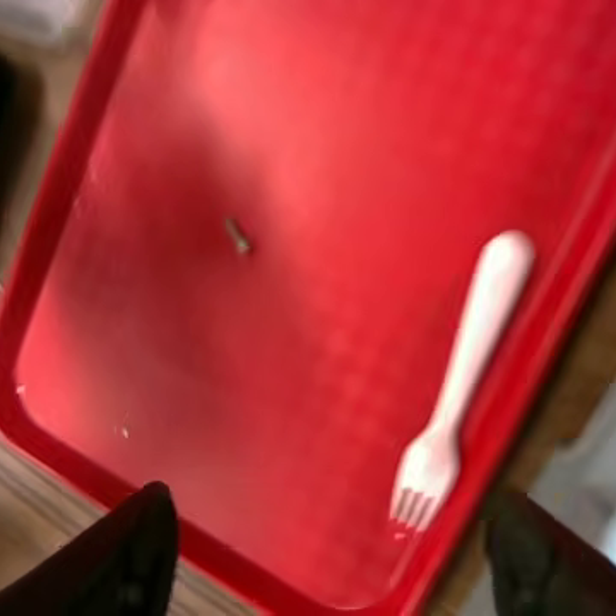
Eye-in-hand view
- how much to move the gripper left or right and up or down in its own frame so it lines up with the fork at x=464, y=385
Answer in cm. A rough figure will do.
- 7 centimeters right / 8 centimeters down.
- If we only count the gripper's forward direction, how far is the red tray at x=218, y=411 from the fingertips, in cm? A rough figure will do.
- 19 centimeters.
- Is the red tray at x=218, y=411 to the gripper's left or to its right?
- Left.
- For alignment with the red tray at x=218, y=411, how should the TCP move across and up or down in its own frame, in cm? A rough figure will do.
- 7 centimeters left / 12 centimeters down.
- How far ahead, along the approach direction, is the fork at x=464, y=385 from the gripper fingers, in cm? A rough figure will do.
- 16 centimeters.
